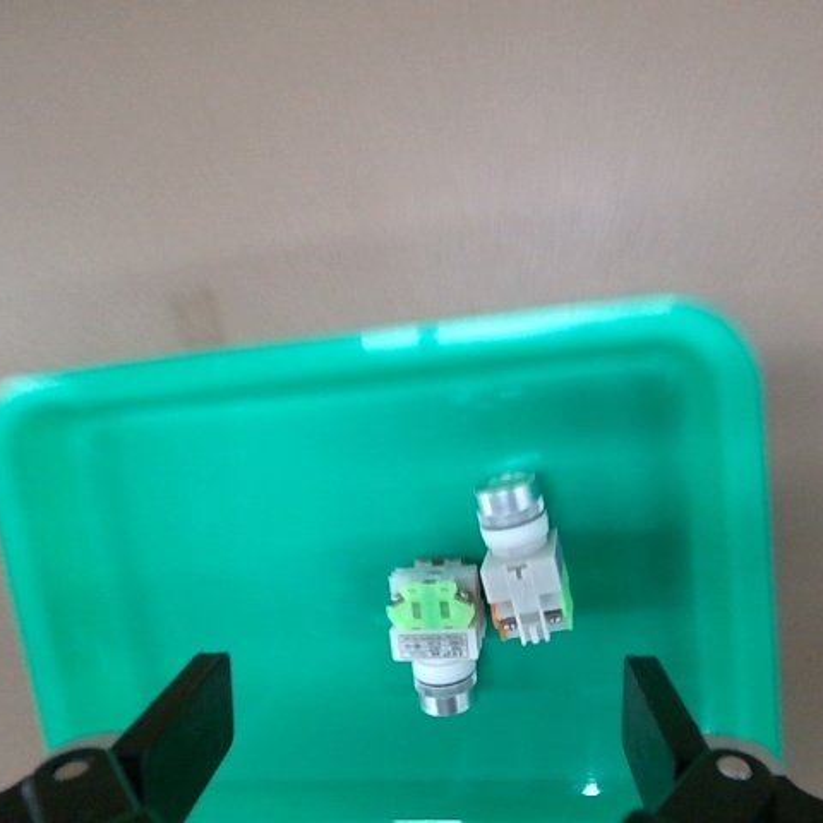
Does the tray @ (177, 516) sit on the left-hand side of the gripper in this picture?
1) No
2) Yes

2)

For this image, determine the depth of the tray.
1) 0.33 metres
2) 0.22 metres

1)

